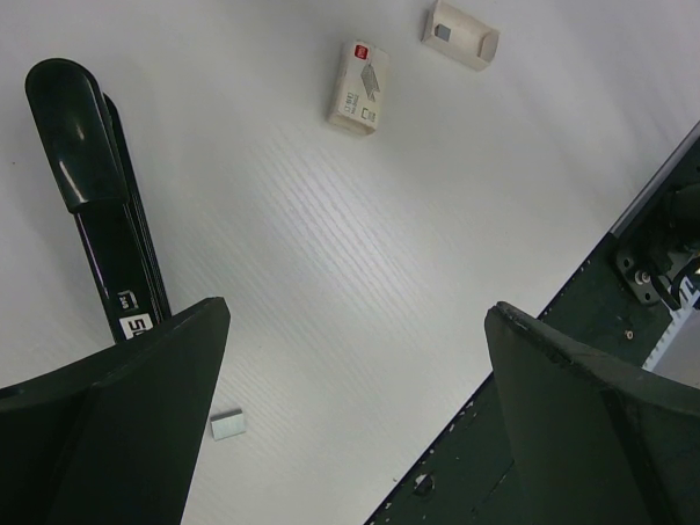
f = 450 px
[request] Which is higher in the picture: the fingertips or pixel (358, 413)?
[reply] The fingertips
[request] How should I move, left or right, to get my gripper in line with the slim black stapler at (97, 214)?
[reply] Left
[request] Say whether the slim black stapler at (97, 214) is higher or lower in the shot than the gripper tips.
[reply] Higher
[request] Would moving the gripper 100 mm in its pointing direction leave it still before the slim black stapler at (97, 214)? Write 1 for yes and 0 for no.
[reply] 0
